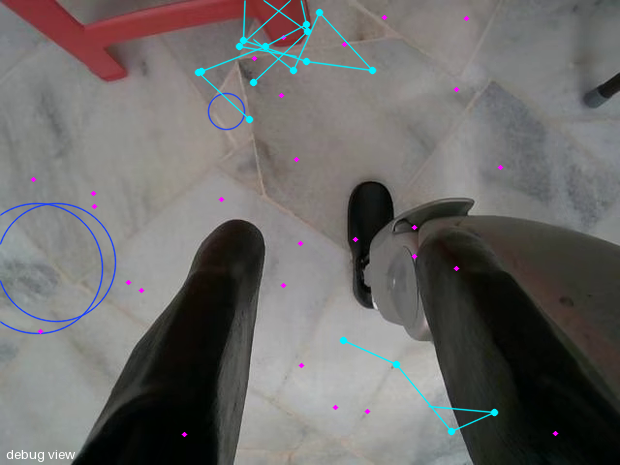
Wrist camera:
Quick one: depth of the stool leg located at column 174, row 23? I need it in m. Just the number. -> 0.488
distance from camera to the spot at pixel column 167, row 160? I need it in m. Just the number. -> 0.633
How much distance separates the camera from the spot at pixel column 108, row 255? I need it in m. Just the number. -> 0.658
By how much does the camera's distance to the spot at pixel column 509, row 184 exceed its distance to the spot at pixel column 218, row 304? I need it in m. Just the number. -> 0.548
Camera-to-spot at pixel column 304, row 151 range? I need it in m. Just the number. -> 0.622
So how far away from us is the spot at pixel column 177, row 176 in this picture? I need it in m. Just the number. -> 0.636
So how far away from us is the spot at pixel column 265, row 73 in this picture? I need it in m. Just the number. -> 0.608
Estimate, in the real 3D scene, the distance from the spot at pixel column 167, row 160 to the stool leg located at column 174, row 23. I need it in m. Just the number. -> 0.214
